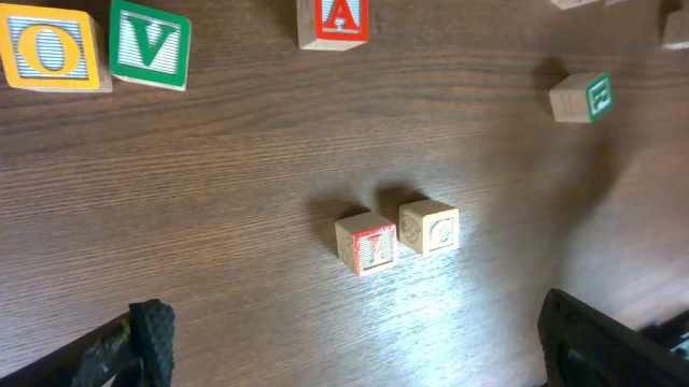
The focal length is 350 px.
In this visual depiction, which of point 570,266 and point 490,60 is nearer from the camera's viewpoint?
point 490,60

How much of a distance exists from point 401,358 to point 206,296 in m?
0.170

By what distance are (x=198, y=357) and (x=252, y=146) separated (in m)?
0.137

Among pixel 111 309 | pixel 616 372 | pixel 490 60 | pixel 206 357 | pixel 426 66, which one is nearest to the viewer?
pixel 616 372

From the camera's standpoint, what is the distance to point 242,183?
0.208m

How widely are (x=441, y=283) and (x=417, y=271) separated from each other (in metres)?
0.030

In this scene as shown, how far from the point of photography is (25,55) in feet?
0.441

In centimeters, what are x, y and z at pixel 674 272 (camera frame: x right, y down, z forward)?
(43.4, 10.3, 45.6)

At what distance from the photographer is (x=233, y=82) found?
19.4 centimetres

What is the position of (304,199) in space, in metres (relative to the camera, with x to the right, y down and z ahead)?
(-0.026, 0.003, 0.226)

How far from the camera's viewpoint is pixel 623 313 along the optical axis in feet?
1.398

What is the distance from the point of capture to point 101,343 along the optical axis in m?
0.068

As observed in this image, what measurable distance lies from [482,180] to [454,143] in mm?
44

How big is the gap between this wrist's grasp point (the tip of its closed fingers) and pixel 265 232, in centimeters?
13.4

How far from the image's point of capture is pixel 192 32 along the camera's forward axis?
0.181 meters

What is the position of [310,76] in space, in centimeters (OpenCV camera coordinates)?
(-2.1, -7.1, 21.1)

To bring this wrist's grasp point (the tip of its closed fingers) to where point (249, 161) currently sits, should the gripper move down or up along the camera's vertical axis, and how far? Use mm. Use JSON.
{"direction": "up", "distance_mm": 53}

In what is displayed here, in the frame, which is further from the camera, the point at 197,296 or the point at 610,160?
the point at 610,160

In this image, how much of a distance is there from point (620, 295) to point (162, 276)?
49.0 cm

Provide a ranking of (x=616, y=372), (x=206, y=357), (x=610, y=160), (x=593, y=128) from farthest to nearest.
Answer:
(x=610, y=160)
(x=593, y=128)
(x=206, y=357)
(x=616, y=372)

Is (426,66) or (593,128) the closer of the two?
(426,66)

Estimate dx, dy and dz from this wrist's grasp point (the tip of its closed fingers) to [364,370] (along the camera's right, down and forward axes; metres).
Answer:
(0.016, 0.106, 0.181)

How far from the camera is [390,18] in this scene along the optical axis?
0.735 ft

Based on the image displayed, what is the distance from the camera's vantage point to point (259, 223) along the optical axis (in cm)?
21.7

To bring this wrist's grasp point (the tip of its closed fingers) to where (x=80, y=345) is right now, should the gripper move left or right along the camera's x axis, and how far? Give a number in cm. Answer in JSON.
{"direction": "left", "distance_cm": 5.0}

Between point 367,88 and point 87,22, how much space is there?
0.148 metres

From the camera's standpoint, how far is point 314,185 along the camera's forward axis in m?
0.227
